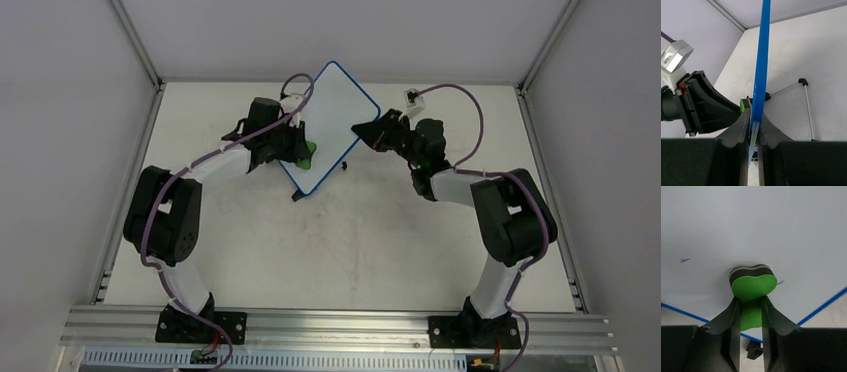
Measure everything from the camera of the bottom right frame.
**Question:** Guess how far the green eraser at <753, 287> is from the lens. (in cm) Answer in a sentence.
**Answer:** The z-distance from the camera to the green eraser at <753, 287> is 12.6 cm.

**Question:** Depth estimate for the spot at pixel <750, 203>, please. (in cm) Answer in a sentence.
**Answer:** The spot at pixel <750, 203> appears at a camera distance of 10.5 cm.

**Question:** How far does the camera sit from the spot at pixel <772, 242>, in cm? Answer in a sentence.
**Answer:** The depth of the spot at pixel <772, 242> is 12.3 cm.

**Question:** Say whether the spot at pixel <740, 254> is located less than 30 cm from the camera that shot this. (Y/N)
**Answer:** Y

**Question:** nearer the camera? the spot at pixel <815, 296> or the spot at pixel <789, 200>
Answer in a sentence.
**Answer:** Between the spot at pixel <815, 296> and the spot at pixel <789, 200>, the one closer to the camera is the spot at pixel <789, 200>.

**Question:** Check whether the distance from the camera to the spot at pixel <766, 288> is below 7 cm. (Y/N)
**Answer:** N

